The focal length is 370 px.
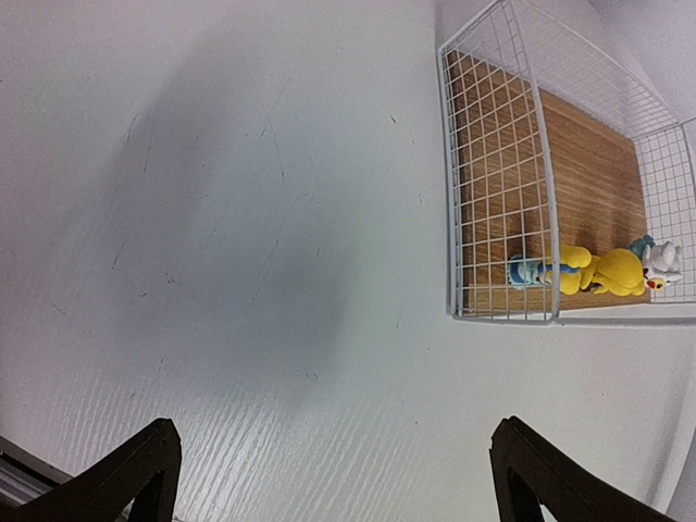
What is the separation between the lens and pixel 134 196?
0.169 metres

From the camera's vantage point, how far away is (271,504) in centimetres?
17.7

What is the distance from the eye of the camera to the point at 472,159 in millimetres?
227

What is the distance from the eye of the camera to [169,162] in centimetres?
17.6

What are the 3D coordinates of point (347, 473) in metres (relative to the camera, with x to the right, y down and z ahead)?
(0.006, 0.129, 0.194)

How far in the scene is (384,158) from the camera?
21.9cm

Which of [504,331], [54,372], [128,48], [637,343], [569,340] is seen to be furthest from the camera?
[637,343]

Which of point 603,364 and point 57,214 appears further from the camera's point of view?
point 603,364

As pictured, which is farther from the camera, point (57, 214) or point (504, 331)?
point (504, 331)

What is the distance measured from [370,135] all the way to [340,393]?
0.152 metres

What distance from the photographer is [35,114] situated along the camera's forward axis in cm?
15.0

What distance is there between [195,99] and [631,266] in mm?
312

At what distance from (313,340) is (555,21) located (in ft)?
0.858

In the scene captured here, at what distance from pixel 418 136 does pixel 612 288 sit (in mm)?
184

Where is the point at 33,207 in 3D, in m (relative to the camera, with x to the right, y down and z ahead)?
(-0.161, -0.025, 0.149)

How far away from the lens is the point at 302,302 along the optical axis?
194 millimetres

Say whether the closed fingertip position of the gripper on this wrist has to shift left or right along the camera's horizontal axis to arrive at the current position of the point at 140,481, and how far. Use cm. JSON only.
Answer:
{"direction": "left", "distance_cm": 4.8}

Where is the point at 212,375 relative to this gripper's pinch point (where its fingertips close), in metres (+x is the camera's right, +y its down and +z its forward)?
(-0.063, 0.009, 0.082)

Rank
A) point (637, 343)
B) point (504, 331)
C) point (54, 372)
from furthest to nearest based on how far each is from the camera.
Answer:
point (637, 343), point (504, 331), point (54, 372)

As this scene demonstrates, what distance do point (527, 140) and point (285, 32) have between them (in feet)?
0.636

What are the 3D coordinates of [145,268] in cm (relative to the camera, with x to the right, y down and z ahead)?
(-9.6, 0.6, 16.8)

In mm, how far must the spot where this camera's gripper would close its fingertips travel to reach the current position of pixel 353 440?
118

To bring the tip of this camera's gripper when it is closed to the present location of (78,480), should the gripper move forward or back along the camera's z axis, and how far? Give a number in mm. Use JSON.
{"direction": "back", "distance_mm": 37}

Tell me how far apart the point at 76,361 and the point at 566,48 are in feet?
1.689

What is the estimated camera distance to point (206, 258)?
0.179 metres

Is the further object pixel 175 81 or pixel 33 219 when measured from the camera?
pixel 175 81

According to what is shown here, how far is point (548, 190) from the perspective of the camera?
6.10 inches
